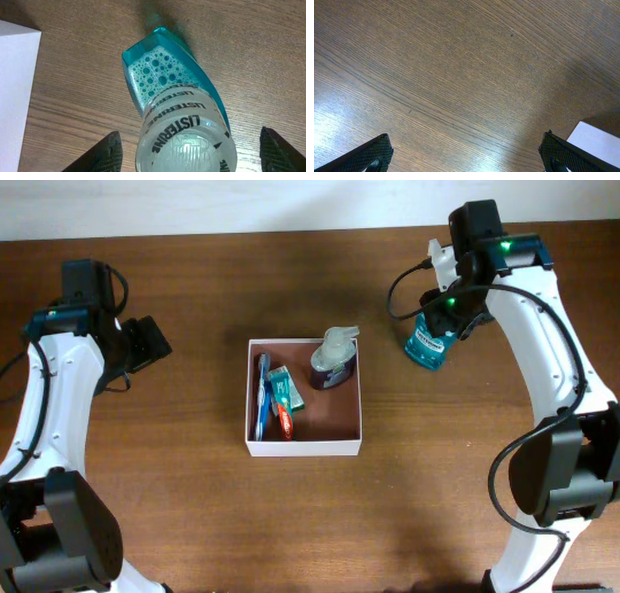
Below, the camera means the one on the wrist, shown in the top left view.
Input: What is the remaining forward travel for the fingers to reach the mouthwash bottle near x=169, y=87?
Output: 0.7cm forward.
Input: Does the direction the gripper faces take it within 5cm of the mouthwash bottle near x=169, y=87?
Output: yes
